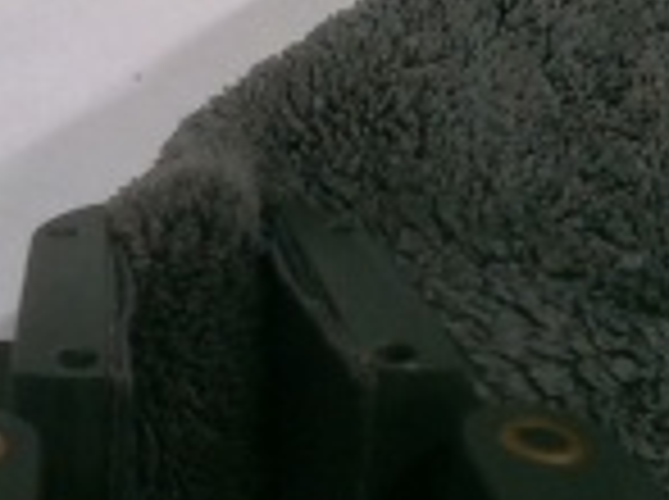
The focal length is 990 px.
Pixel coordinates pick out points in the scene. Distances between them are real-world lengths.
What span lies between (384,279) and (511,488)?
0.083 feet

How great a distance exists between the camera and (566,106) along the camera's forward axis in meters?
0.114

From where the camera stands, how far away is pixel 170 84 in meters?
0.129

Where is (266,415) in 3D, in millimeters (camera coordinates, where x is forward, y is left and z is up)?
(91, 6, -15)

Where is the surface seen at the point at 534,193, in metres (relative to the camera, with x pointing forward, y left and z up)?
(0.109, -0.020, 0.006)

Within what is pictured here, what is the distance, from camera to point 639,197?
11.3 cm

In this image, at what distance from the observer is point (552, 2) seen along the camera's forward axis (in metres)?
0.118

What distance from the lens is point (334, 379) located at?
0.256 ft

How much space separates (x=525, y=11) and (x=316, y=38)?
0.082 feet

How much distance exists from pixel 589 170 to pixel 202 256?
0.044 m

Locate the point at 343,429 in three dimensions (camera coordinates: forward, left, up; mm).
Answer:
(77, 0, -14)

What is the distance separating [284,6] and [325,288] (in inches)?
2.78

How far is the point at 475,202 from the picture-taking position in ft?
0.349

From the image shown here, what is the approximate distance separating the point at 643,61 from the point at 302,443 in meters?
0.062

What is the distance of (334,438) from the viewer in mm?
79

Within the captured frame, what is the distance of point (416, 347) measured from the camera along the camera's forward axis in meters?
0.076

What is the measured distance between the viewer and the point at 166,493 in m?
0.090

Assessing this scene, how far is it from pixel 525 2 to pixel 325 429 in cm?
5.9
